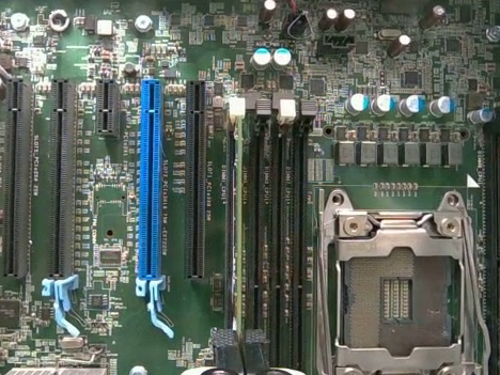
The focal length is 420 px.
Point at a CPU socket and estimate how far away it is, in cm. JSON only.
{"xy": [396, 293], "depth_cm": 19.6}
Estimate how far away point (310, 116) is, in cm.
18.2
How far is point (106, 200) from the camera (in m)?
0.196
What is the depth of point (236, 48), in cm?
20.0
